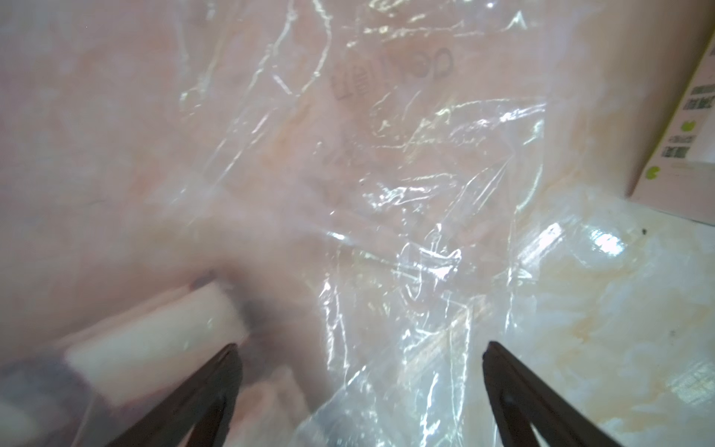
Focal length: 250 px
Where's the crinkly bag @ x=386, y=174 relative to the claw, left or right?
Right.
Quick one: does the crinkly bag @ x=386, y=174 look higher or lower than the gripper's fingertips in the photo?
Higher.
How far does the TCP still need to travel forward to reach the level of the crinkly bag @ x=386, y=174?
68 mm.
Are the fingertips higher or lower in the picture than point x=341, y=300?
Lower.
